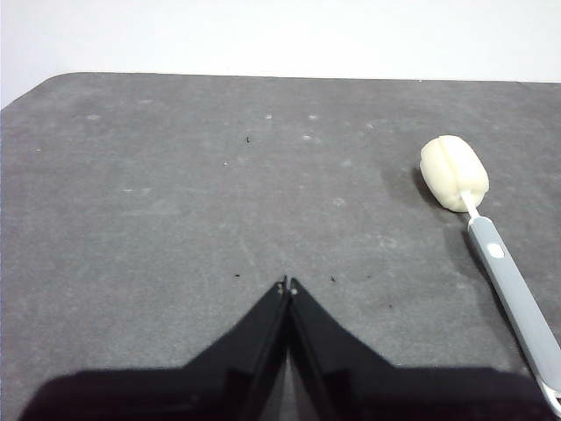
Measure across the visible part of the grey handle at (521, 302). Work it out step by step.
Real size ≈ 2.2 cm
Edge pixels: (505, 310), (533, 297)
Size in the image = √((533 - 505)² + (310 - 297)²) = 31 px
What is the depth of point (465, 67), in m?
0.714
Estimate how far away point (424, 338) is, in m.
0.257
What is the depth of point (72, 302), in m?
0.270
